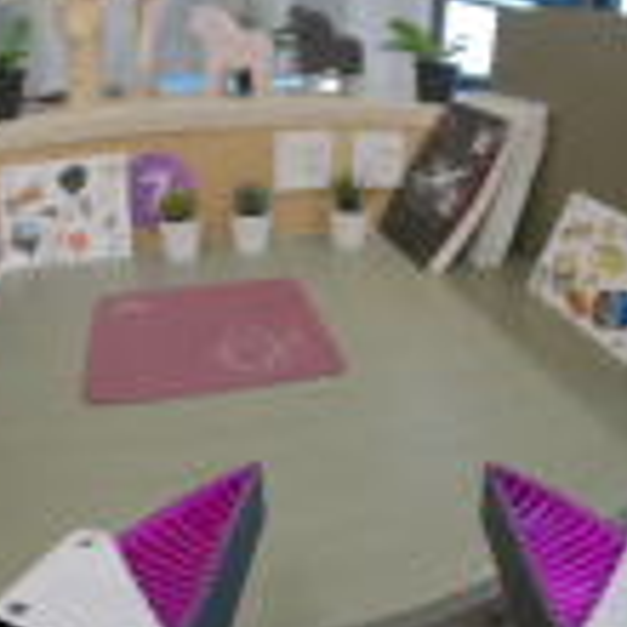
the spot at column 544, row 367 or the spot at column 282, row 527 nearer to camera

Should be the spot at column 282, row 527.

How far is the spot at column 384, row 213 from me, looking through this camera?

The depth is 31.8 in.

From where this photo was taken, how far away is the spot at column 8, row 145?

About 23.4 in from the camera.

Okay, how far behind the spot at column 515, row 299 does the spot at column 327, row 133 sit?

Something like 3.9 in.

How far away does the spot at column 65, row 287 sit from the point where this was shot?

I'd estimate 24.3 in.

Work out how far the spot at column 65, row 287 is from the spot at column 282, row 527.

Somewhere around 18.3 in.

